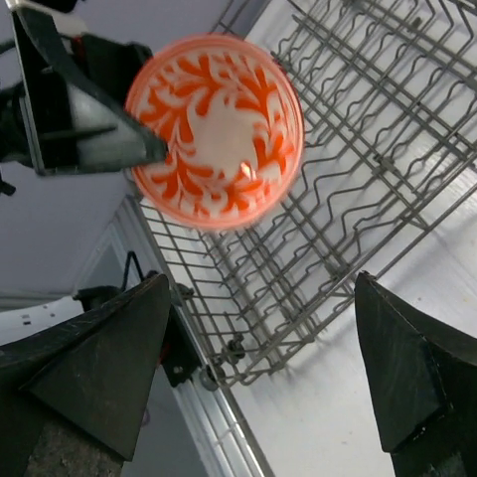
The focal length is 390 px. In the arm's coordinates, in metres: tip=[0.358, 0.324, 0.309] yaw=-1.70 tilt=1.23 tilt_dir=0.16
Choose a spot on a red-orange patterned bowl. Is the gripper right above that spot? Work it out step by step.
Red-orange patterned bowl: at (212, 93)
Spot straight below the gripper: (467, 314)
Error right in the picture ≈ -0.073 m
Error up in the picture ≈ 0.133 m
Picture right, in the arm's axes = (cos(yaw), sin(yaw)) = (cos(-1.70), sin(-1.70)) = (-0.129, -0.992)
Picture up, in the arm's axes = (-sin(yaw), cos(yaw)) = (0.992, -0.129)
Move = error right × picture right + error up × picture up = -0.073 × (-0.129, -0.992) + 0.133 × (0.992, -0.129) = (0.141, 0.055) m
Target = tip + move = (0.358, 0.324) + (0.141, 0.055) = (0.499, 0.379) m
Distance to move = √(0.141² + 0.055²) = 0.151 m
Lined up (within 0.02 m)? 0.151 ≥ 0.02, so no
